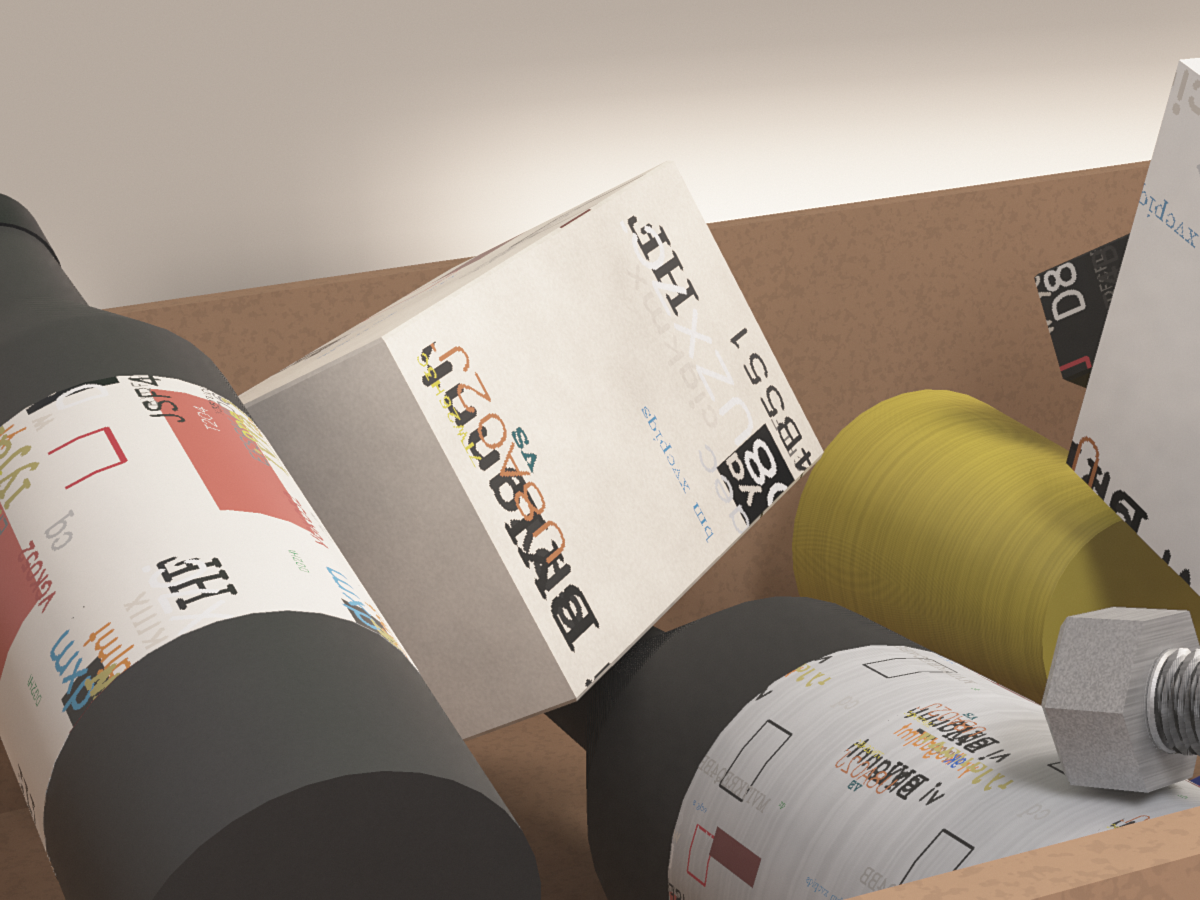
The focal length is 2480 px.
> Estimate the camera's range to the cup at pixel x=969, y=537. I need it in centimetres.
57.5 centimetres
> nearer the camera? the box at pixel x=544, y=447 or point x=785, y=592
the box at pixel x=544, y=447
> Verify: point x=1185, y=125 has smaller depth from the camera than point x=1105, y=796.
no
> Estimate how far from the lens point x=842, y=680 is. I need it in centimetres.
42.7 centimetres
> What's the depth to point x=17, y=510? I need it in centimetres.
38.7 centimetres
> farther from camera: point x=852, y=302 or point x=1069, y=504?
point x=852, y=302
